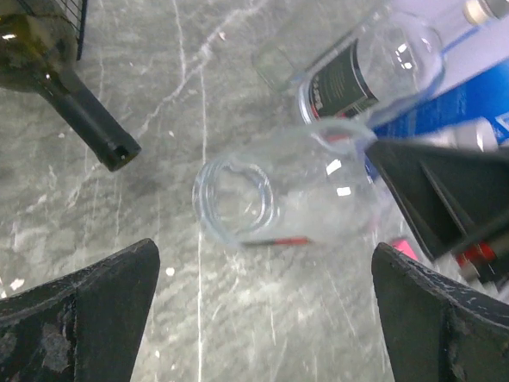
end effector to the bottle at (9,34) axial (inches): 6.1
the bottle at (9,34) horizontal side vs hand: left
